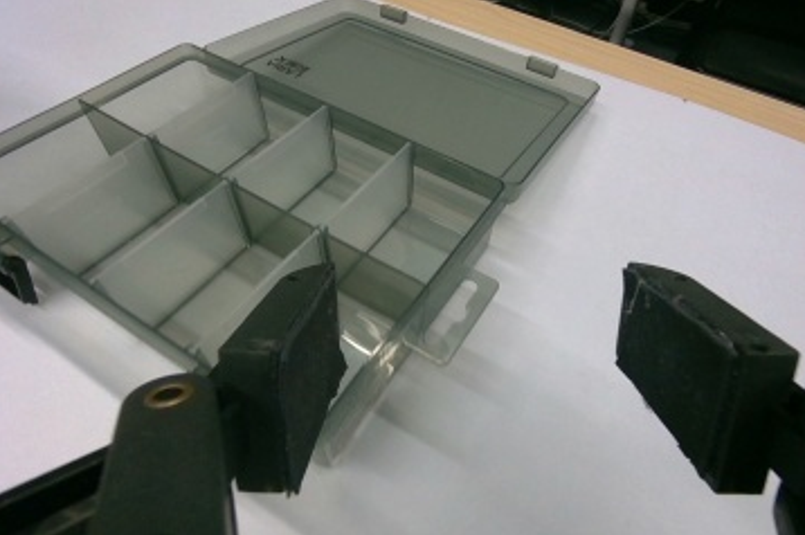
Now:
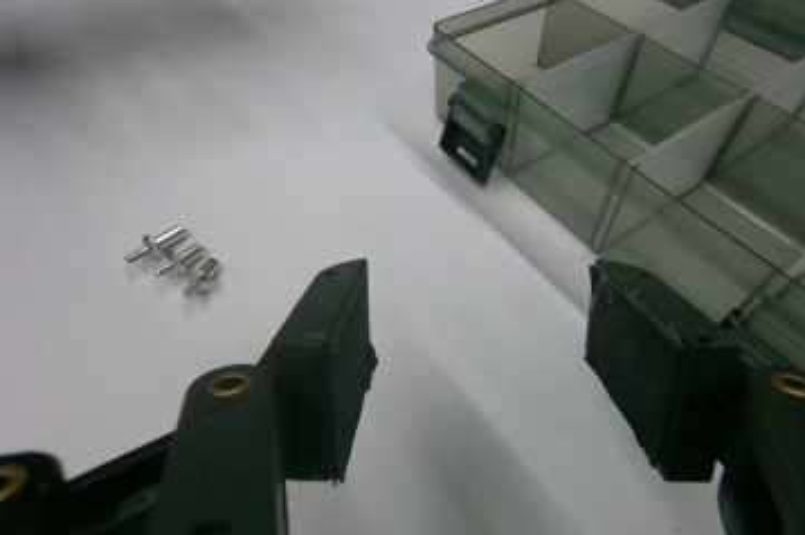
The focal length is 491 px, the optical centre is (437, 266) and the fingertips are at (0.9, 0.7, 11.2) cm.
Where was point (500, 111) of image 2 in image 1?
[3, 245]
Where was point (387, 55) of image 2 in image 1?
out of view
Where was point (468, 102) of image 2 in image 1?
out of view
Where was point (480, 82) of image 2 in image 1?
out of view
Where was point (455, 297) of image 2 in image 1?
out of view
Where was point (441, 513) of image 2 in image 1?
out of view
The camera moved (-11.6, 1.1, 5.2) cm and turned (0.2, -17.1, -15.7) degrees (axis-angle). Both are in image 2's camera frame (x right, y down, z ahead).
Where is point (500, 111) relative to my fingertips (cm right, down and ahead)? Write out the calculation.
Match in image 1: (3, 245)
Lens distortion: small
With the camera's turn undone = (3, 245) rotated by (-0.2, 17.1, 15.7) degrees = (230, 172)
Disparity in x = 230 - 500 = -270 px
Pixels from centre = 230 - 437 = -207 px
Depth = (focal length * move right - pixels from centre * move ahead) / disparity = (491 * (-11.6) - (-207) * 5.2) / (-270) = (-5695.6 - (-1076.4)) / (-270) = -4619.2 / (-270) = 17.1 cm
Right of the camera = (x - centre x) * depth / focal length = (500 - 437) * 17.1 / 491 = 2.2 cm
Down from the camera = (y - centre y) * depth / focal length = (111 - 266) * 17.1 / 491 = -5.4 cm
Offset = (right, down, depth) - fingertips = (2.2, -5.4, 17.1) - (0.9, 0.7, 11.2) = (1.3, -6.1, 5.9) cm
Between the fingers? no
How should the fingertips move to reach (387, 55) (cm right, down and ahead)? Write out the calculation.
Match in image 1: out of view, so can't triangulate
Depth by eye: about 25.2 cm
Right of the camera = (x - centre x) * depth / focal length = (387 - 437) * 25.2 / 491 = -2.6 cm
Down from the camera = (y - centre y) * depth / focal length = (55 - 266) * 25.2 / 491 = -10.8 cm
Offset = (right, down, depth) - fingertips = (-2.6, -10.8, 25.2) - (0.9, 0.7, 11.2) = (-3.5, -11.5, 14.0) cm
Between the fingers? no
